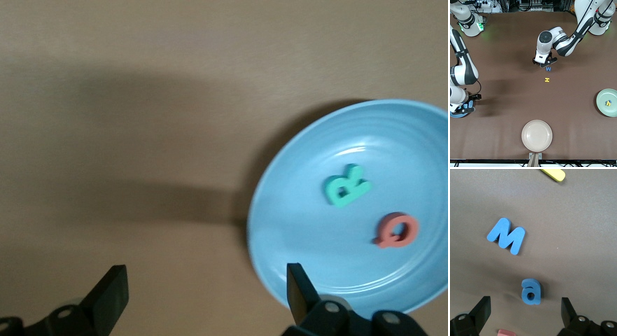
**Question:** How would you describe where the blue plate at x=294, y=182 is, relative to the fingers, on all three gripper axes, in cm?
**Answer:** 6.8cm right, then 4.2cm up, then 6.4cm forward

